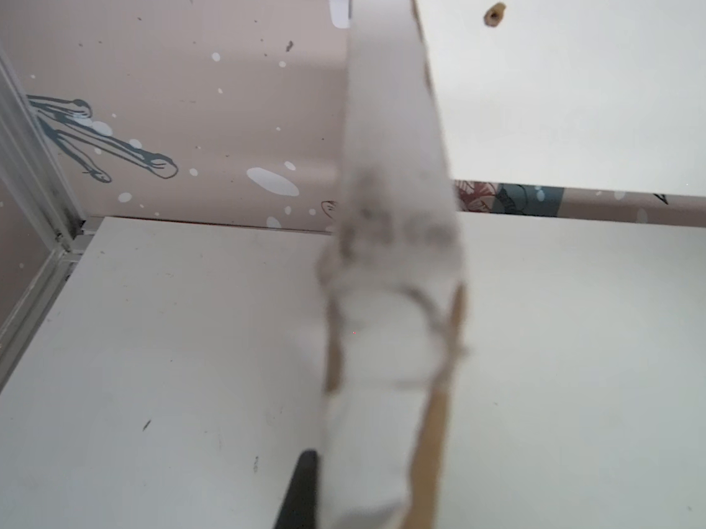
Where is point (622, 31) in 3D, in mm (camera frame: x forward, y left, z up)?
(121, -81, 66)

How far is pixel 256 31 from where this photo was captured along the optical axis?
0.386m

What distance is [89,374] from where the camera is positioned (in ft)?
1.309

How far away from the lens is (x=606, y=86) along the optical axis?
0.133 meters

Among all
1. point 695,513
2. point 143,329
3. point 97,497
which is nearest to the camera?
point 695,513

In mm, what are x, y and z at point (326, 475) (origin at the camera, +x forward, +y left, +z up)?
(49, 3, -22)

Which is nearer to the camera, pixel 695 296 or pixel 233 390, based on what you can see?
pixel 695 296

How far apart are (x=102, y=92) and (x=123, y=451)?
32.9cm

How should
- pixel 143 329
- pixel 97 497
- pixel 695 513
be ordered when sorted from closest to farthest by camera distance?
1. pixel 695 513
2. pixel 97 497
3. pixel 143 329

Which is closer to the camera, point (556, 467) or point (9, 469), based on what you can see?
point (556, 467)

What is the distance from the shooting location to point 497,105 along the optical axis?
139mm

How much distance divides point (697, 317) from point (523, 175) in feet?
0.300

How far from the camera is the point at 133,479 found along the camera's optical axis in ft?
1.148

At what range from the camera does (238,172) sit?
496 millimetres

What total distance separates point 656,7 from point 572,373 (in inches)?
4.42

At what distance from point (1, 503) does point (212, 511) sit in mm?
161

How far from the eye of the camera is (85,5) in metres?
0.367

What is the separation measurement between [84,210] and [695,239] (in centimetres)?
61.4

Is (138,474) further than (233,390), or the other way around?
(233,390)

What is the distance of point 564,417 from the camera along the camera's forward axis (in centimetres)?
14.3

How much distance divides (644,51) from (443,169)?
123 millimetres

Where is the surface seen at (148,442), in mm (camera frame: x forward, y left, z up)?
(367, 174, -140)

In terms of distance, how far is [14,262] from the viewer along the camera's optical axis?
1.574 ft
